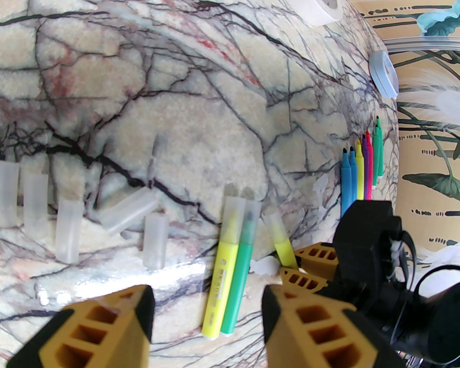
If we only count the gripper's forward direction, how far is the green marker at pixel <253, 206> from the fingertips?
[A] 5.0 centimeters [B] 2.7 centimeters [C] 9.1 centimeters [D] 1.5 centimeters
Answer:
[C]
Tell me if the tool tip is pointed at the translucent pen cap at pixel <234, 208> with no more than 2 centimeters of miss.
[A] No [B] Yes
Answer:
[A]
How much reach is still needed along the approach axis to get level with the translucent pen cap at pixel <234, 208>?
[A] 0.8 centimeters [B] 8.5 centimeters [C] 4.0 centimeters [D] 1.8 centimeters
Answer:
[B]
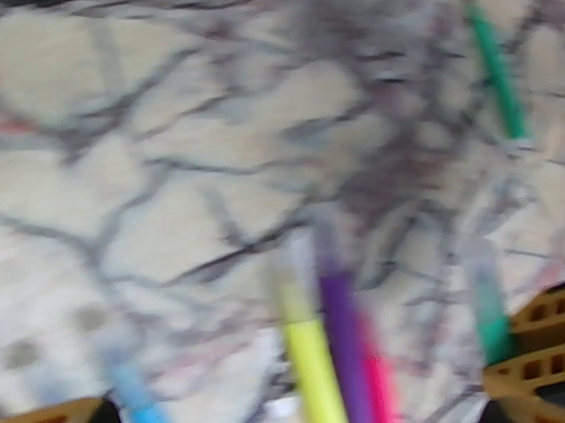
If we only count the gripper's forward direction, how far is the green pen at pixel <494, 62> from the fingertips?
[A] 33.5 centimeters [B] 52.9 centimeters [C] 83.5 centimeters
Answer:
[A]
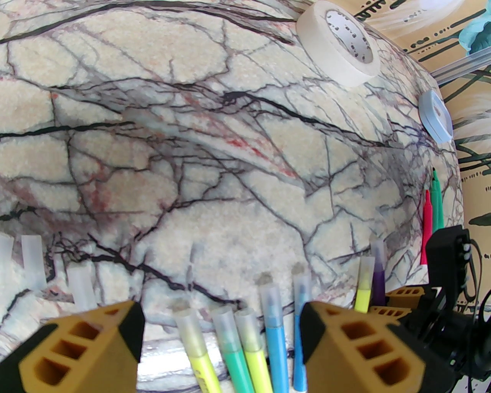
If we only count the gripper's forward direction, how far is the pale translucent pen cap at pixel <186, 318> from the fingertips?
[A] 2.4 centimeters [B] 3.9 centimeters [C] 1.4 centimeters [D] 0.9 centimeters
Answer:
[B]
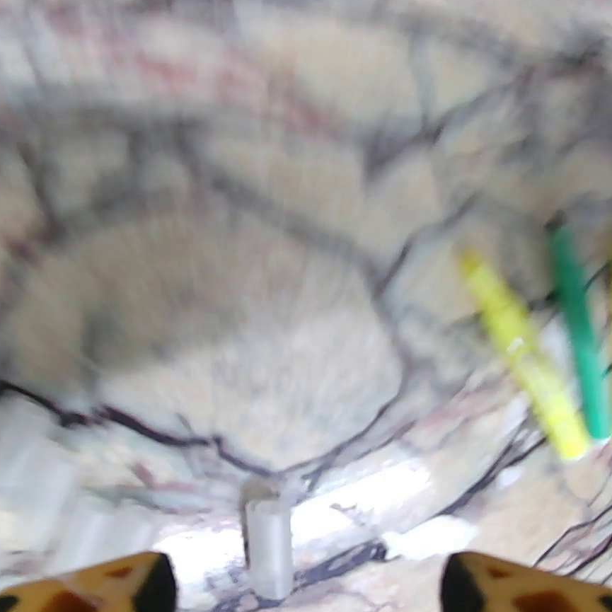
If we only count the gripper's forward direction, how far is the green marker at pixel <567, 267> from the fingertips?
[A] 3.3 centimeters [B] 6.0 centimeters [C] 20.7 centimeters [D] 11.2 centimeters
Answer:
[D]
